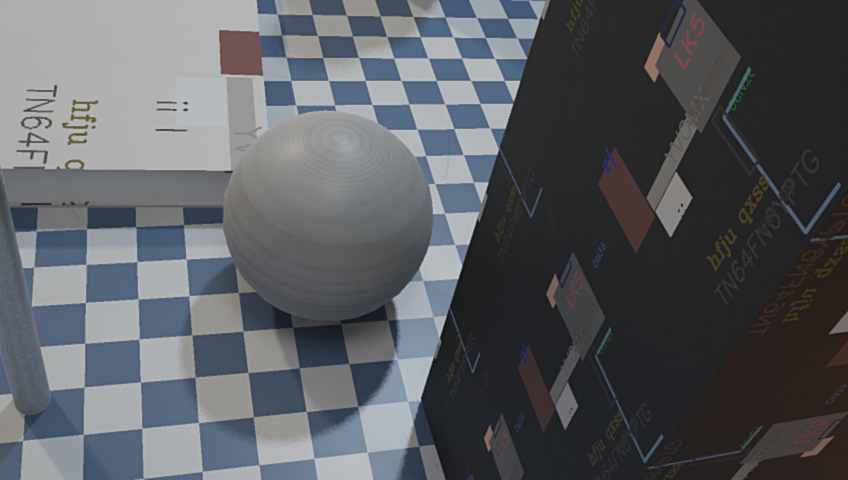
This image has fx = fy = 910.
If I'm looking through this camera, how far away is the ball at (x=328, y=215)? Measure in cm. The depth is 22.0 cm.
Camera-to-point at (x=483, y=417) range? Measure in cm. Roughly 20.2 cm from the viewpoint.
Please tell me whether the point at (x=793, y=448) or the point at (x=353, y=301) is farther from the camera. The point at (x=353, y=301) is more distant.
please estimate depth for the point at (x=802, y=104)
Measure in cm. Roughly 10.0 cm.
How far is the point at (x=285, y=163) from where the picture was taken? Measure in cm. 22.5 cm from the camera.
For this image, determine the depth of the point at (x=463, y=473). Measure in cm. Around 21.8 cm.
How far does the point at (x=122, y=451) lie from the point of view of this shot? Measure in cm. It's 22.3 cm away.
